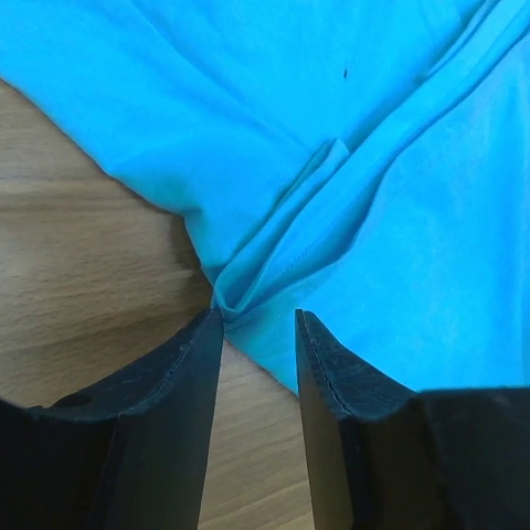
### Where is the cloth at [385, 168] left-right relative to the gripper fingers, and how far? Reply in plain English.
5.7cm to the right to line up with the cloth.

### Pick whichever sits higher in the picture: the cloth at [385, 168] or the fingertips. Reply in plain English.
In the picture, the cloth at [385, 168] appears higher than the fingertips.

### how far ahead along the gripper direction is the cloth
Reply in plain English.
Around 7.9cm to go.

